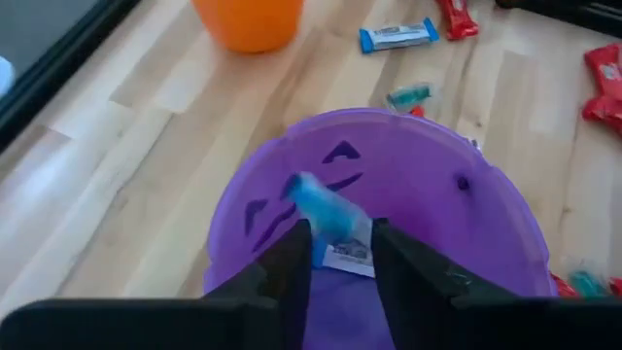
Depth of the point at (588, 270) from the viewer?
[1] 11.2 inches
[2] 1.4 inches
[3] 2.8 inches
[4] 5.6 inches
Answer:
1
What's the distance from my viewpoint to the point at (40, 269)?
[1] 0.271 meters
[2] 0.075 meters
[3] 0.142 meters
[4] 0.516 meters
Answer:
1
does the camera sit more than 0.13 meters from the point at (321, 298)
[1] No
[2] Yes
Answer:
2
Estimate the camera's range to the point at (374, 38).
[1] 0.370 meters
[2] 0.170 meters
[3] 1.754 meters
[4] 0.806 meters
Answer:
1
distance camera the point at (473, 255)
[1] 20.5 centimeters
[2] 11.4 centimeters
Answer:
1
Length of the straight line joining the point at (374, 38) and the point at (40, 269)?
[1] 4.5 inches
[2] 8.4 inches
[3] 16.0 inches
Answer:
3
